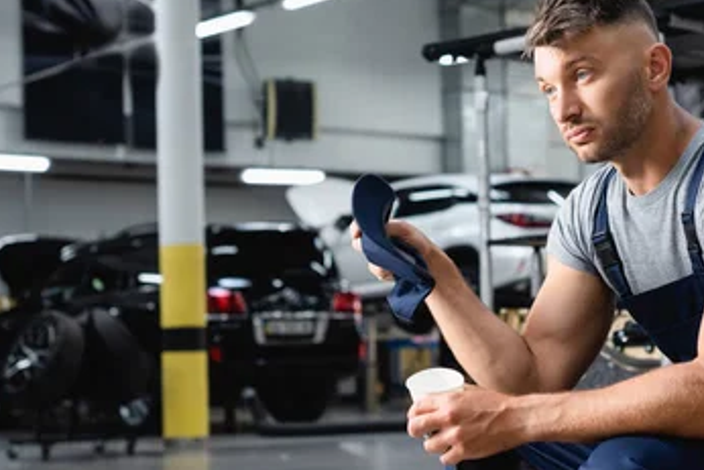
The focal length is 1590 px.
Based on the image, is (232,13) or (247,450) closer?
(247,450)

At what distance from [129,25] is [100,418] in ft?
25.9

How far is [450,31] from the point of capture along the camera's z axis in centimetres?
2219

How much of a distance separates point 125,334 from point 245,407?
6.06 m

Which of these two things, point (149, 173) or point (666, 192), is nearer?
point (666, 192)

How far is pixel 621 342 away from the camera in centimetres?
588

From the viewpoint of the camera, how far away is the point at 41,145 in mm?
18559

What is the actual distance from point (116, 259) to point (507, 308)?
6.47 meters

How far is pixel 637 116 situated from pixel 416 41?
65.8 ft

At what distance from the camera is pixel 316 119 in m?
20.8

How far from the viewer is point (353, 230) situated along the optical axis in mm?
2333

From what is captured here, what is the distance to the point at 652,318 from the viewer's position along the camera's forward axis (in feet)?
7.61

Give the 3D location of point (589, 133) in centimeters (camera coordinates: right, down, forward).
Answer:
(33, -14, 221)

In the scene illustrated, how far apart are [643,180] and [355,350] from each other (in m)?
10.0

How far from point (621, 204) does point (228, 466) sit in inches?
288

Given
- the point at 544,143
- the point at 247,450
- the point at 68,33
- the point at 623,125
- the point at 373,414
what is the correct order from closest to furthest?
the point at 623,125
the point at 247,450
the point at 373,414
the point at 68,33
the point at 544,143

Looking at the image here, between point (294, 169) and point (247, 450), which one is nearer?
point (247, 450)

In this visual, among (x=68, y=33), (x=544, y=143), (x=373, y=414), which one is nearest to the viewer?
(x=373, y=414)

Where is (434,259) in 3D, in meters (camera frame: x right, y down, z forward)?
(0.12, 0.04, 2.37)

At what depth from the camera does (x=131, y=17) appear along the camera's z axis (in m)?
19.1

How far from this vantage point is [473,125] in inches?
873

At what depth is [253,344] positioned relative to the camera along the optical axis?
1190 centimetres

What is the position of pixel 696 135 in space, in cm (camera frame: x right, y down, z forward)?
(50, -14, 227)
